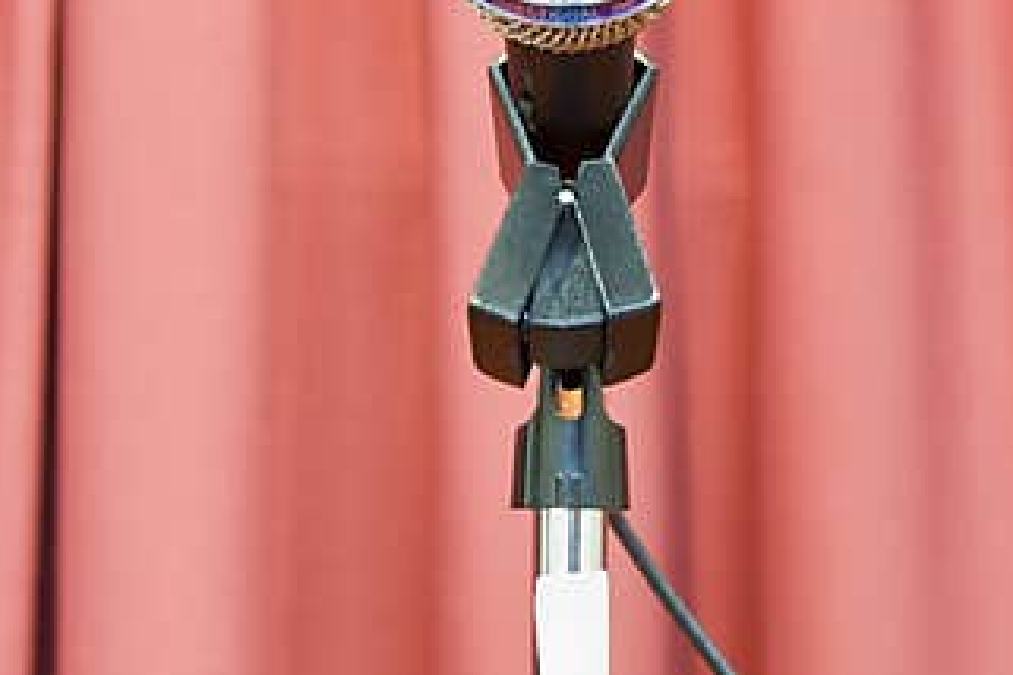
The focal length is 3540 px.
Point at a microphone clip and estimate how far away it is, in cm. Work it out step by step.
Location: (569, 253)
Opposite edges: (556, 373), (639, 58)
Apparent span = √((639 - 556)² + (373 - 58)²) = 326 px
Actual span ≈ 6.4 cm
Depth = focal length × actual span / apparent span = 3540 × 6.4 / 326 = 69.5 cm
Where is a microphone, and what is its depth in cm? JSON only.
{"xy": [569, 323], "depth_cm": 68.4}
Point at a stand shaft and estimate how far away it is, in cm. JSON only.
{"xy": [563, 559], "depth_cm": 68.7}
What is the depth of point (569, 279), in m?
0.689
